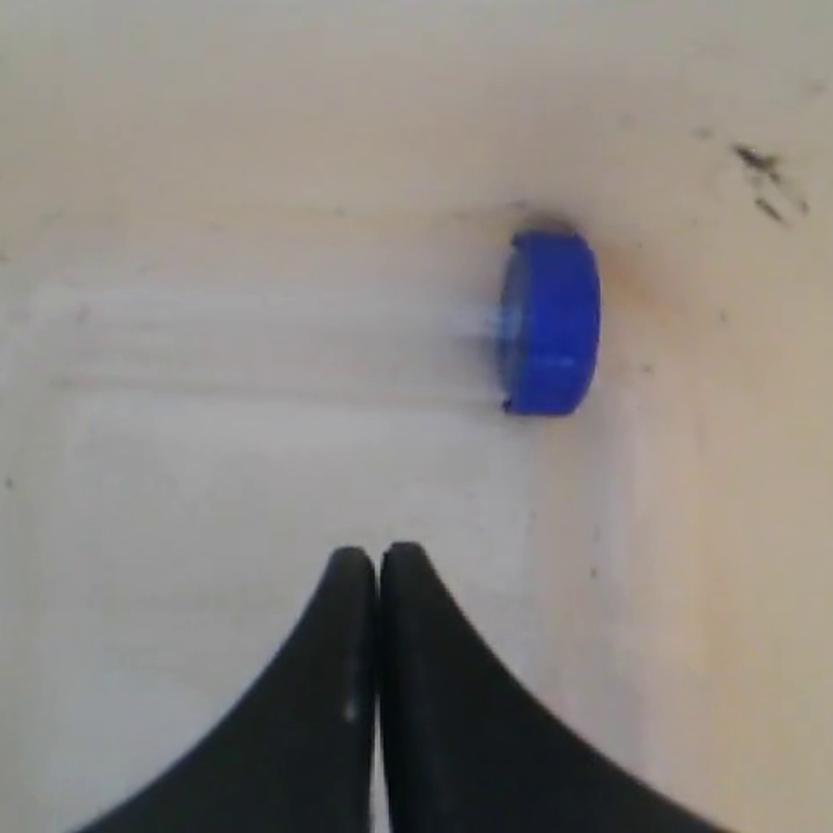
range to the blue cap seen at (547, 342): 16.0 centimeters
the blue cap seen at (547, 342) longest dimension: 3.6 centimeters
